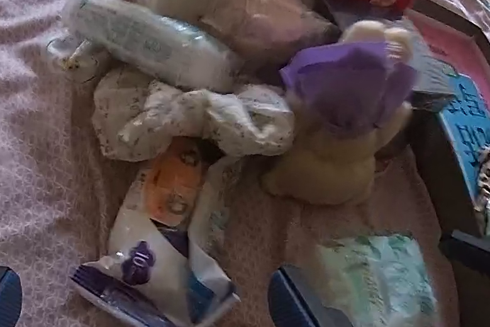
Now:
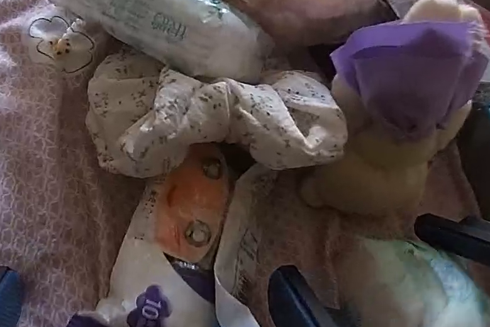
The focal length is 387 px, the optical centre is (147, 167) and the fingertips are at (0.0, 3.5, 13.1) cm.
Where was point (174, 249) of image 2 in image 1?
[158, 216]
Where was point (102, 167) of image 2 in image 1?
[104, 155]
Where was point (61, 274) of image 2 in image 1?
[72, 236]
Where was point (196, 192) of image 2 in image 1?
[176, 174]
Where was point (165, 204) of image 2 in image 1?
[152, 184]
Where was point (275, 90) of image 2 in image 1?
[239, 98]
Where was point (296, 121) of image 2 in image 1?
[254, 121]
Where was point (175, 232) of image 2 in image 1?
[160, 204]
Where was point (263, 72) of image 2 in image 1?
[234, 85]
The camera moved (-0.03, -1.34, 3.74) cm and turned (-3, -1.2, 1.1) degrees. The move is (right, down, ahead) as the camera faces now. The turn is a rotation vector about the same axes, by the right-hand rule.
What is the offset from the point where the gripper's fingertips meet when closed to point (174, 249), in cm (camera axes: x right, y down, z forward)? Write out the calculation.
In image 1: (158, 216)
Lens distortion: small
Without the rotation = (158, 216) rotated by (3, 1.2, -1.1) degrees = (167, 195)
Shift in y = 195 - 249 = -54 px
Pixels from centre = 195 - 167 = 28 px
Depth = (focal length × move down - pixels from centre × move ahead) / shift = (387 × (-1.34) - 28 × 3.74) / (-54) = (-518.58 - 104.72) / (-54) = -623.3 / (-54) = 11.5 cm
Right of the camera = (x - centre x) × depth / focal length = (174 - 147) × 11.5 / 387 = 0.8 cm
Down from the camera = (y - centre y) × depth / focal length = (249 - 167) × 11.5 / 387 = 2.4 cm
From the fingertips = (right, down, depth) - fingertips = (0.8, 2.4, 11.5) - (0.0, 3.5, 13.1) = (0.8, -1.1, -1.6) cm
Between the fingers? maybe
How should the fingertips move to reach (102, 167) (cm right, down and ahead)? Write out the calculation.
In image 1: (104, 155)
Lens distortion: small
Without the rotation = (104, 155) rotated by (3, 1.2, -1.1) degrees = (112, 135)
Shift in y = 135 - 167 = -32 px
Pixels from centre = 135 - 167 = -32 px
Depth = (focal length × move down - pixels from centre × move ahead) / shift = (387 × (-1.34) - (-32) × 3.74) / (-32) = (-518.58 - (-119.68)) / (-32) = -398.9 / (-32) = 12.5 cm
Right of the camera = (x - centre x) × depth / focal length = (102 - 147) × 12.5 / 387 = -1.5 cm
Down from the camera = (y - centre y) × depth / focal length = (167 - 167) × 12.5 / 387 = 0.0 cm
From the fingertips = (right, down, depth) - fingertips = (-1.5, 0.0, 12.5) - (0.0, 3.5, 13.1) = (-1.5, -3.5, -0.6) cm
Between the fingers? no
